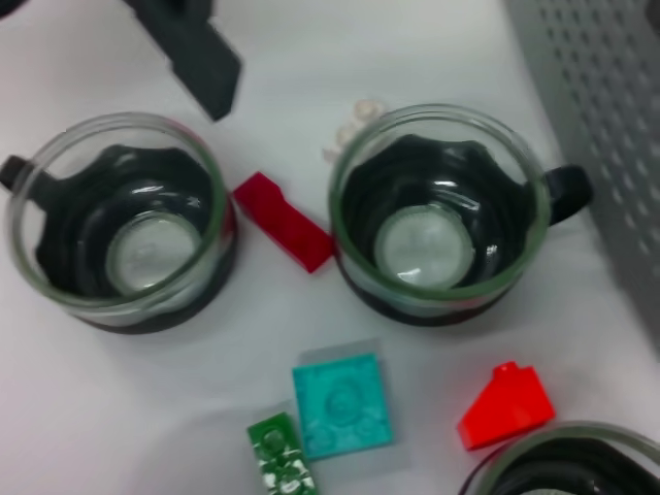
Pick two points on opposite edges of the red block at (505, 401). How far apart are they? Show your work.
Actual size ~ 3.1 cm
Edge pixels: (462, 420), (541, 387)
Apparent size = sqrt((541 - 462)**2 + (420 - 387)**2) = 86 px
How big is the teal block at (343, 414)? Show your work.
Actual size ~ 3.3 cm
Edge pixels: (333, 361), (350, 451)
Apparent size = sqrt((350 - 333)**2 + (451 - 361)**2) = 92 px
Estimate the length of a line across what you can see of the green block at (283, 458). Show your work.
Actual size ~ 1.6 cm
Edge pixels: (260, 468), (301, 452)
Apparent size = sqrt((301 - 260)**2 + (468 - 452)**2) = 44 px
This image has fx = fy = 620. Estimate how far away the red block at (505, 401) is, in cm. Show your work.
Distance from the camera = focal length * actual size / apparent size = 620 * 3.1 / 86 = 22.3 cm
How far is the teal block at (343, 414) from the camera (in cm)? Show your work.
Distance from the camera = focal length * actual size / apparent size = 620 * 3.3 / 92 = 22.2 cm
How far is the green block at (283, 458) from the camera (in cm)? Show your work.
Distance from the camera = focal length * actual size / apparent size = 620 * 1.6 / 44 = 22.5 cm
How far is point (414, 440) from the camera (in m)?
0.24
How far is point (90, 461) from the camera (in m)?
0.24
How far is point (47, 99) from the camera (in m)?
0.30
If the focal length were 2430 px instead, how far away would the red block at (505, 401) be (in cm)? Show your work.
Distance from the camera = focal length * actual size / apparent size = 2430 * 3.1 / 86 = 87.6 cm
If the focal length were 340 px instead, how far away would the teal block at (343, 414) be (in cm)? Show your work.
Distance from the camera = focal length * actual size / apparent size = 340 * 3.3 / 92 = 12.2 cm
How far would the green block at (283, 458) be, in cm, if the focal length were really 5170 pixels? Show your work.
Distance from the camera = focal length * actual size / apparent size = 5170 * 1.6 / 44 = 188.0 cm
